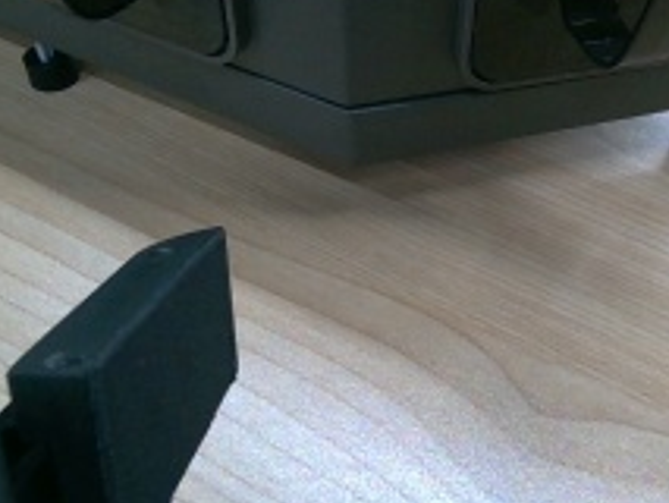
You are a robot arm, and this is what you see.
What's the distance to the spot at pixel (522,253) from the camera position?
Approx. 193 millimeters
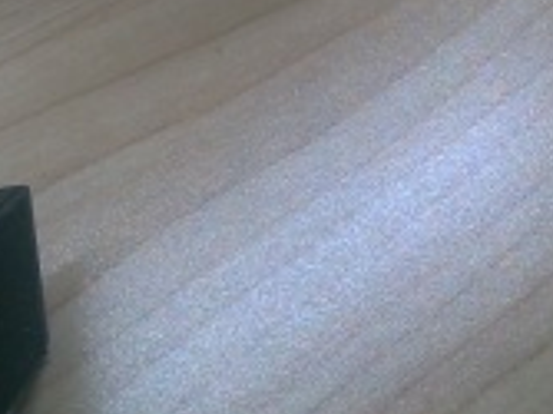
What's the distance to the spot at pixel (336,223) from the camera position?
Approx. 134 millimeters
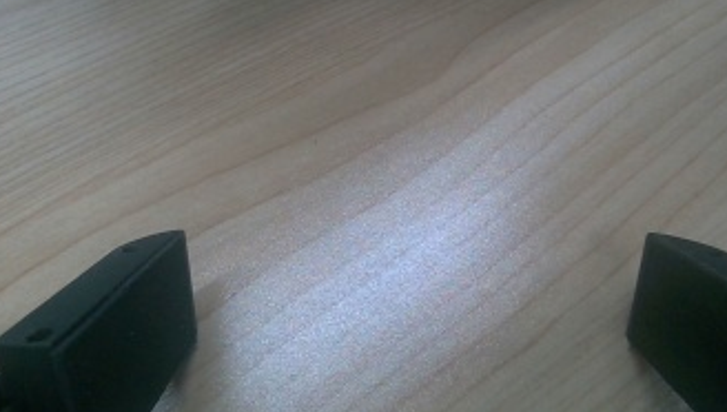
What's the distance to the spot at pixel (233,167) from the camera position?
Approx. 149 millimeters
